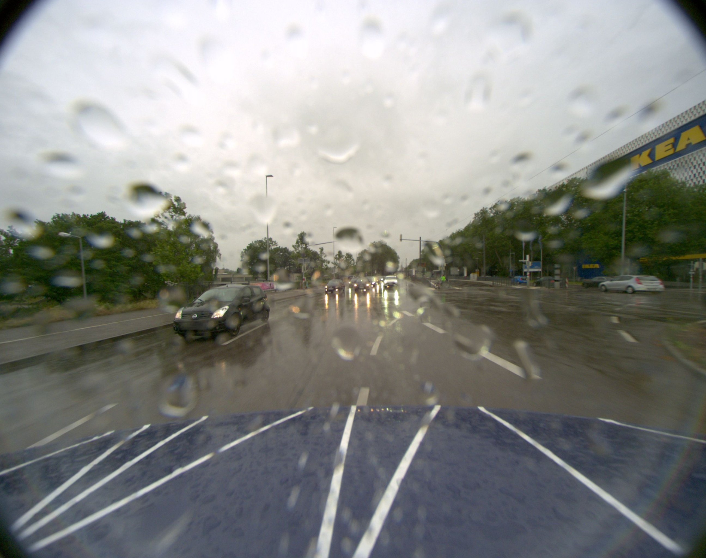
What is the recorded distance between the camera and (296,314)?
39.4 ft

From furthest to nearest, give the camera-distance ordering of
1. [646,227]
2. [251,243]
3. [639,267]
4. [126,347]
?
1. [251,243]
2. [639,267]
3. [646,227]
4. [126,347]

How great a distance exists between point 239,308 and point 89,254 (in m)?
37.7

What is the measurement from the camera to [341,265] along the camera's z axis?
63.7 m

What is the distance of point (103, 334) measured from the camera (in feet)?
25.2

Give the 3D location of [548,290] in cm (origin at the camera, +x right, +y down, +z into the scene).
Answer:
(1834, 79, 2346)

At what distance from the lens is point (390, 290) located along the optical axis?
34.6 m

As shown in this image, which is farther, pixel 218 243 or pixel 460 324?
pixel 218 243

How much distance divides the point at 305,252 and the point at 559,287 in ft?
91.9

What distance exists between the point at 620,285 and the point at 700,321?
52.9 ft

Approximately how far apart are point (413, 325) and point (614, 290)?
23326mm

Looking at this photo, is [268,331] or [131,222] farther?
[131,222]

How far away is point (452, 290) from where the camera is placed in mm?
24684

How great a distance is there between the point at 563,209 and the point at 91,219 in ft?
299

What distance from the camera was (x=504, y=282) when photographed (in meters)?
32.3

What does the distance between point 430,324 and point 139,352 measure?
27.3ft

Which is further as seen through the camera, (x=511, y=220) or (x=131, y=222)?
(x=511, y=220)

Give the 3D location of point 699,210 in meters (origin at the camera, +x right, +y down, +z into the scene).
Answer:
(44.76, -9.24, 32.15)

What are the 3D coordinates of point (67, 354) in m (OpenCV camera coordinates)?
(-6.77, 1.72, 5.86)

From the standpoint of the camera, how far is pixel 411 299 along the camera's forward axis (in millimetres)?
17278

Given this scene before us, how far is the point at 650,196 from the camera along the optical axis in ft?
111

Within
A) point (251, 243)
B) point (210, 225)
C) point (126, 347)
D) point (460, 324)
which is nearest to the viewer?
point (126, 347)

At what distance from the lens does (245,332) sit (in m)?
7.85
